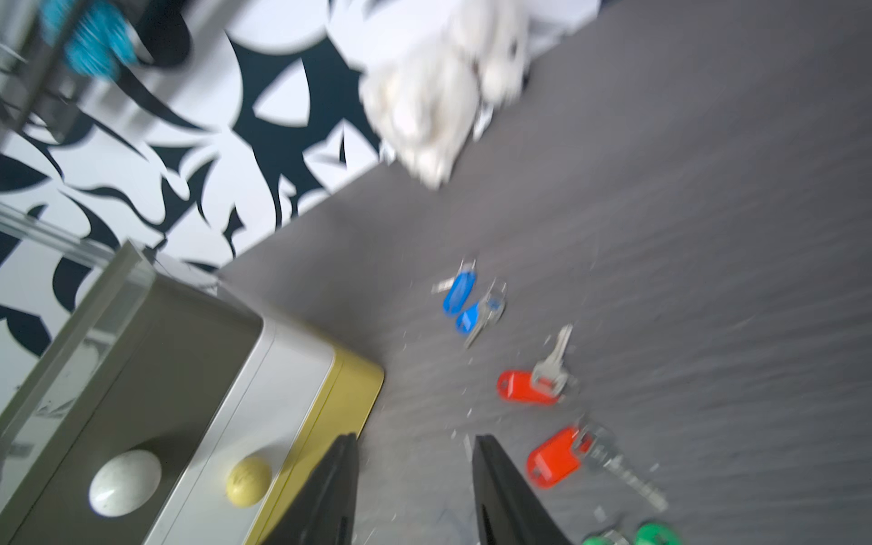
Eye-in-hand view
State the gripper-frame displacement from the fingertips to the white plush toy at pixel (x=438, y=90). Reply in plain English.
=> I'd say 1.6 cm to the right, 10.8 cm up and 34.1 cm forward.
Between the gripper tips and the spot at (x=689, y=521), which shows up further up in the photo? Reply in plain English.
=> In the photo, the gripper tips appear further up.
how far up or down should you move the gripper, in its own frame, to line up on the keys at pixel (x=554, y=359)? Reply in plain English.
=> The TCP, moving up or down in the gripper frame to center on the keys at pixel (x=554, y=359), needs to go 7.2 cm down.
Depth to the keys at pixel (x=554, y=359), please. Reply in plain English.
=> 23.6 cm.
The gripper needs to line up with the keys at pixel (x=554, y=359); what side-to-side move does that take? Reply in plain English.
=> 10.1 cm to the right, more or less.
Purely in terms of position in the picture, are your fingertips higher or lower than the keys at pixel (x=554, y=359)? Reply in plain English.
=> In the picture, the fingertips appear lower than the keys at pixel (x=554, y=359).
